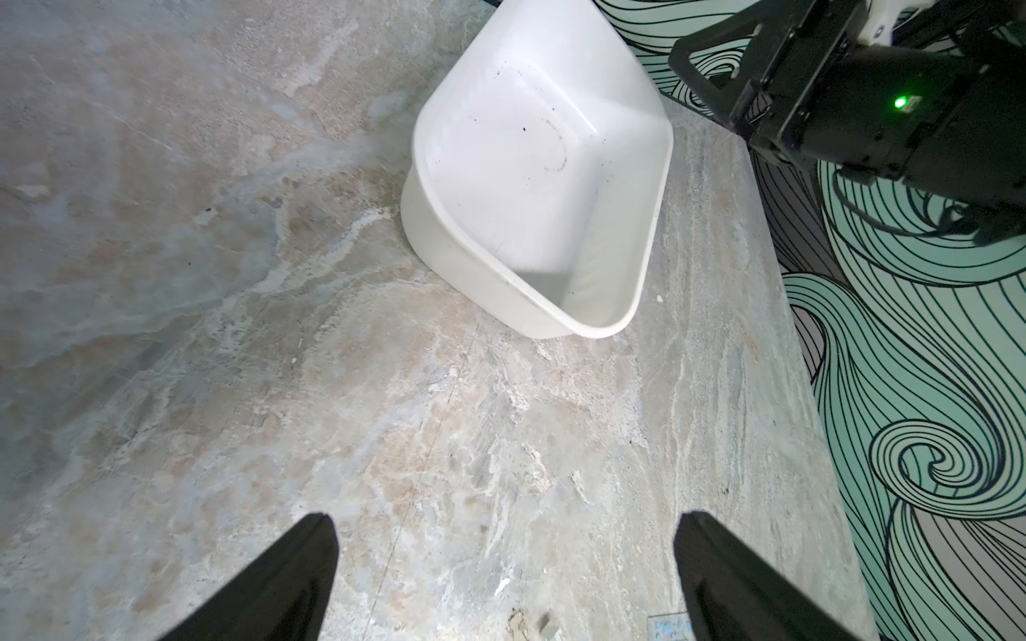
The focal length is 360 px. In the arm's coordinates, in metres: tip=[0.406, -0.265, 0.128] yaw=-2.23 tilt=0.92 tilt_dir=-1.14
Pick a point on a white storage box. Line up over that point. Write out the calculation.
White storage box: pixel (532, 192)
Where the gripper would land: (389, 490)
Gap right in the picture ≈ 0.093 m
Gap up in the picture ≈ 0.208 m
Picture right, in the arm's axes = (cos(yaw), sin(yaw)) = (cos(-2.23), sin(-2.23)) = (-0.612, -0.790)
Picture up, in the arm's axes = (-sin(yaw), cos(yaw)) = (0.790, -0.612)
Move = gap right × picture right + gap up × picture up = 0.093 × (-0.612, -0.790) + 0.208 × (0.790, -0.612) = (0.107, -0.201) m
Target = tip + move = (0.406, -0.265) + (0.107, -0.201) = (0.513, -0.466) m
Length of the move = √(0.107² + (-0.201)²) = 0.228 m
Lined up before the move (within 0.02 m)? 0.228 ≥ 0.02, so no
